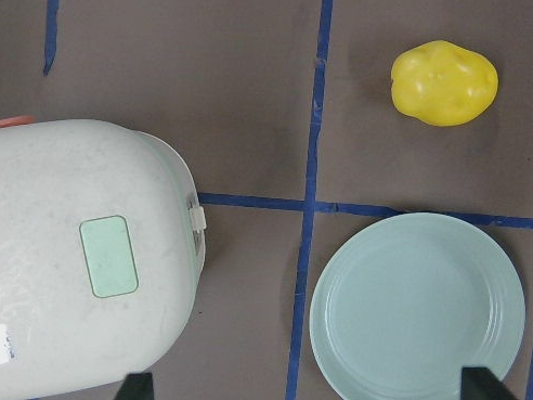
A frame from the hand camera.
Jaw opening for the green button? Answer: The green button: about 25 millimeters.
how long is the thing, the green button Answer: Maybe 45 millimeters.
